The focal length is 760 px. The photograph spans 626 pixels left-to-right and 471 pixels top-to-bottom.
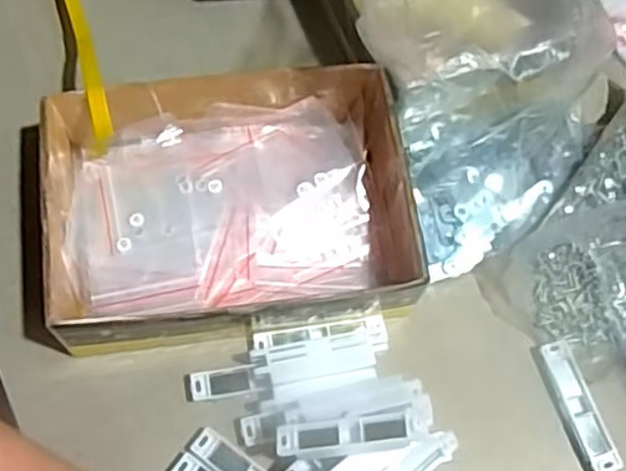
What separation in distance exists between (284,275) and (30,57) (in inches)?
11.52

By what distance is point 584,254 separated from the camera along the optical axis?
569 mm

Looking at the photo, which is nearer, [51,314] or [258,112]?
[51,314]

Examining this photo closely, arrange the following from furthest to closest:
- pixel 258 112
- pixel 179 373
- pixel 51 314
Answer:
pixel 258 112
pixel 179 373
pixel 51 314

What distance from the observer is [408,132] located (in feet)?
1.96

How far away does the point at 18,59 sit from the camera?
2.081 feet

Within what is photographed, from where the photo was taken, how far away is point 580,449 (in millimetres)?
528

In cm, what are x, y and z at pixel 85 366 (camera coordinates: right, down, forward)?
(-16.2, 9.3, 53.4)

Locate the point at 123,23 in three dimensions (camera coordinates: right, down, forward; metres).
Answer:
(-0.163, -0.183, 0.661)

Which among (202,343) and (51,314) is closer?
(51,314)

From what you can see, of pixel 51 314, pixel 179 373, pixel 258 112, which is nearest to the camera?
pixel 51 314

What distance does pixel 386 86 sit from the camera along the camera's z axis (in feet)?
1.84

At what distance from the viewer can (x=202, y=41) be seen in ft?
2.17

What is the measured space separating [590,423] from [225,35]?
42.6 cm

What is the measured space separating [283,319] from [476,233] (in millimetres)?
160

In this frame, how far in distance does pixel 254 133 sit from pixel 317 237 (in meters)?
0.10

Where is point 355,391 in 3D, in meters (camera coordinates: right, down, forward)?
(0.028, 0.105, 0.508)

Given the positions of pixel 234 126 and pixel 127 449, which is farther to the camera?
pixel 234 126

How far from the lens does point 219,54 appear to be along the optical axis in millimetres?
658

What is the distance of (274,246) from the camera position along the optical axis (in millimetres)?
549

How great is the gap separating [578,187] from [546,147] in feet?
0.12

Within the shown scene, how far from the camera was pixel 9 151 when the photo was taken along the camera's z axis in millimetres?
600

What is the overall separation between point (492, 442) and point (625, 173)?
0.703 feet
